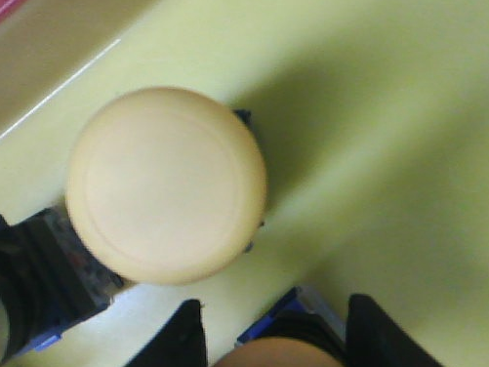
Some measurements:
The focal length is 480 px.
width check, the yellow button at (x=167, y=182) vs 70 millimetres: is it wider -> No
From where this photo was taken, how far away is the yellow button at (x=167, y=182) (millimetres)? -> About 91 millimetres
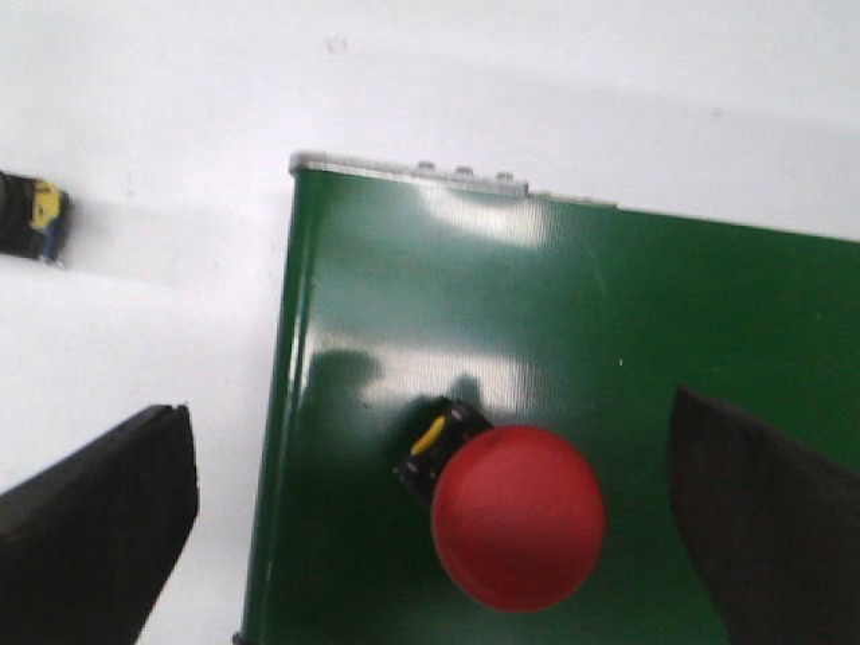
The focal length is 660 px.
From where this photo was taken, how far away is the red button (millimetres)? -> About 144 millimetres
